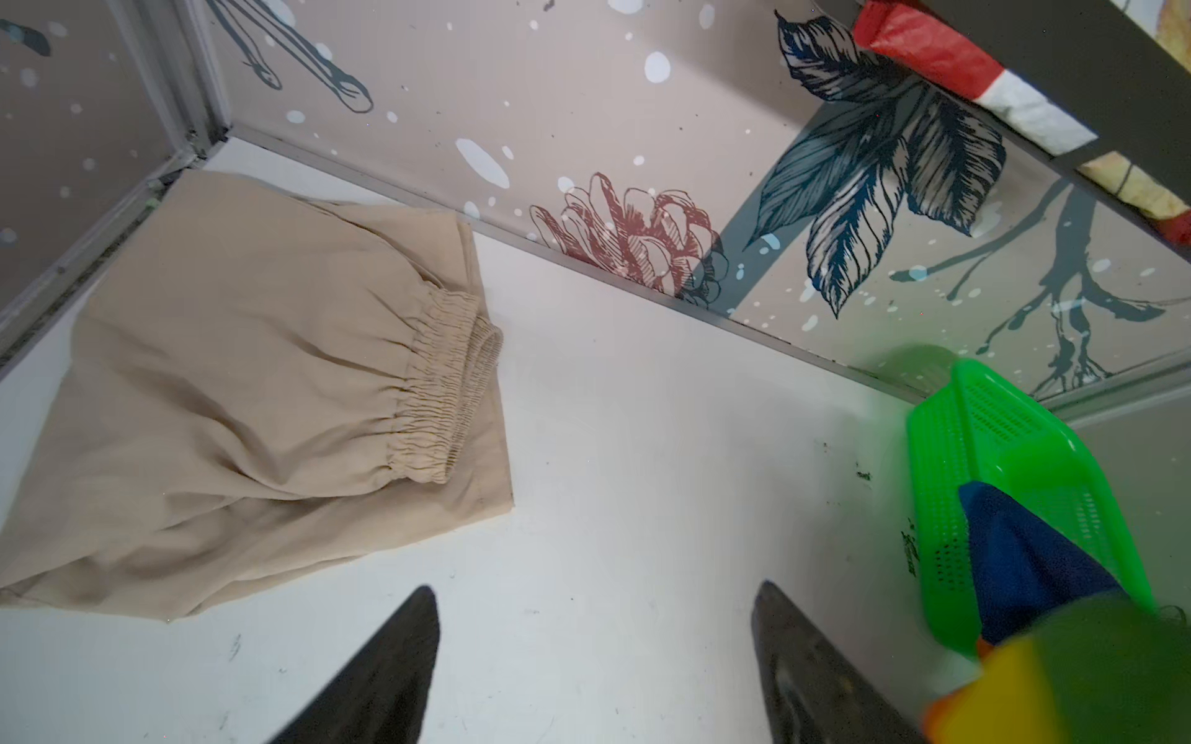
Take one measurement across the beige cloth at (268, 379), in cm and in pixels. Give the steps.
Actual size ≈ 28.2 cm
Edges: (248, 593), (286, 196)
Apparent size = √((286 − 248)² + (593 − 196)²) = 399 px
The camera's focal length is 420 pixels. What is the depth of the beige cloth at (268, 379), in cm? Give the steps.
Depth = focal length × actual size ÷ apparent size = 420 × 28.2 ÷ 399 = 29.7 cm
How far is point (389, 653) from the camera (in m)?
0.07
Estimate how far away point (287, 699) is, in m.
0.25
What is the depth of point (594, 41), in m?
0.36
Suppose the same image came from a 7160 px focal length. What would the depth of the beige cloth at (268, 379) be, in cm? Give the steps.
Depth = focal length × actual size ÷ apparent size = 7160 × 28.2 ÷ 399 = 506.0 cm
